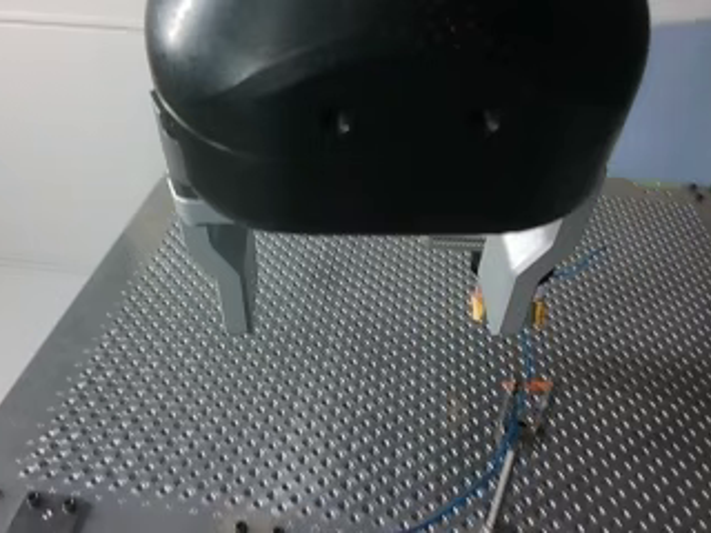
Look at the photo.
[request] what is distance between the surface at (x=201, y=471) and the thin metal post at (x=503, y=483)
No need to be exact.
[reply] Looks like 10 in.
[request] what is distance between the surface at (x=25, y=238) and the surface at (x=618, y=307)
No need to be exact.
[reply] Looks like 64 in.
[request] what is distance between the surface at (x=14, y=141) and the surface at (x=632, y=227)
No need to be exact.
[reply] Looks like 58 in.
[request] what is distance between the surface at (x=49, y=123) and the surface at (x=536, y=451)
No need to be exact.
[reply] Looks like 58 in.
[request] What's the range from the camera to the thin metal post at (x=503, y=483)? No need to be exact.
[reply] Looks like 20 in.
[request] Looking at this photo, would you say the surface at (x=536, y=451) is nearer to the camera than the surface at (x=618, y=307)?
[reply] yes
